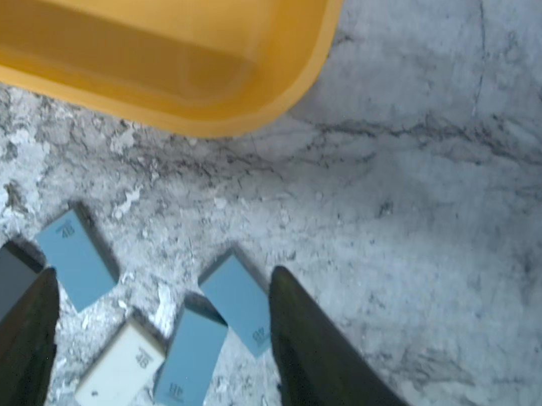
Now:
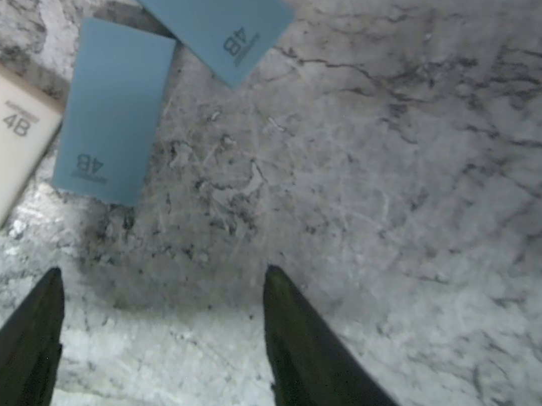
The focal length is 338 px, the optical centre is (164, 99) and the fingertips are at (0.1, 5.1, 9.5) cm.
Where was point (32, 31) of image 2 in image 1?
[152, 301]
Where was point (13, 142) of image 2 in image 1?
[138, 370]
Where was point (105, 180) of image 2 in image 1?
[182, 401]
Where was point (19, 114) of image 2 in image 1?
[144, 355]
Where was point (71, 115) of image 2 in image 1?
[169, 362]
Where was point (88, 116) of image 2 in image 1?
[178, 363]
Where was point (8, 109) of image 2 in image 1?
[139, 351]
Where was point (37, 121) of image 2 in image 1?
[152, 360]
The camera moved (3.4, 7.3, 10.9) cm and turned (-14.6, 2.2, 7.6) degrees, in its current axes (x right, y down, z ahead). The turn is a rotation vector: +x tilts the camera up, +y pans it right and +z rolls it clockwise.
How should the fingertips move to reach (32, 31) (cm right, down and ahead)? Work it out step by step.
In image 1: (152, 301)
Lens distortion: small, but non-square pixels can throw off triangulation
Estimated depth ≈ 9.7 cm
Right of the camera ≈ -3.8 cm
Down from the camera ≈ -1.8 cm
From the fingertips = (right, down, depth) − fingertips = (-3.8, -1.8, 9.7) − (0.1, 5.1, 9.5) = (-3.9, -6.9, 0.2) cm
Between the fingers? no
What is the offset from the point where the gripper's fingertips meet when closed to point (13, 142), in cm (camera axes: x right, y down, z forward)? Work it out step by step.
In image 1: (138, 370)
Lens distortion: small
With the camera's turn undone = (138, 370) rotated by (14.6, -2.2, -7.6) degrees = (155, 252)
Parallax in x = 155 − 13 = 142 px
Pixels from centre = 155 − 164 = -9 px
Depth = (focal length × move right − pixels from centre × move ahead) / parallax = (338 × 3.4 − (-9) × 10.9) / 142 = (1149.2 − (-98.1)) / 142 = 1247.3 / 142 = 8.8 cm
Right of the camera = (x − centre x) × depth / focal length = (13 − 164) × 8.8 / 338 = -3.9 cm
Down from the camera = (y − centre y) × depth / focal length = (142 − 99) × 8.8 / 338 = 1.1 cm
From the fingertips = (right, down, depth) − fingertips = (-3.9, 1.1, 8.8) − (0.1, 5.1, 9.5) = (-4.0, -4.0, -0.7) cm
Between the fingers? no
